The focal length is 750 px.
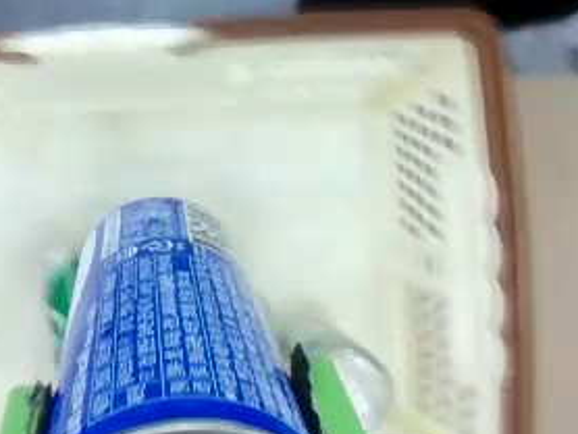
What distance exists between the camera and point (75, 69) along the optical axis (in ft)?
1.21

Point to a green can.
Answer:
(57, 293)

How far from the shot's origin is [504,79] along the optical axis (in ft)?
1.16

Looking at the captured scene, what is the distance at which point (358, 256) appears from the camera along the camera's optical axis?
543 millimetres

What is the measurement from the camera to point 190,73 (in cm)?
40.0

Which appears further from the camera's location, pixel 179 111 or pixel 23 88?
pixel 179 111

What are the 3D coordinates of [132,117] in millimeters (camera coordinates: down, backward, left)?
(-70, -519, 110)

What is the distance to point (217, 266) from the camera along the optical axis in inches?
6.57

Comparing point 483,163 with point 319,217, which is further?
point 319,217

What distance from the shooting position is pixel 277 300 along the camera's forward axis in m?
0.53

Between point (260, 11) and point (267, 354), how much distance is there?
1.38 metres

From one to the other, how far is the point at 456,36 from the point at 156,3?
45.75 inches

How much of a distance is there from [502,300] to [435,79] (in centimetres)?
13.2

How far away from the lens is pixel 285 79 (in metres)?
0.45

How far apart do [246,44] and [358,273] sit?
242mm

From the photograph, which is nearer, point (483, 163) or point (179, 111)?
point (483, 163)

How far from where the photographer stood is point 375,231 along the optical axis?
21.40 inches

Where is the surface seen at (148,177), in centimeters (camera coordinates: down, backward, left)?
(-2.7, -52.1, 9.8)
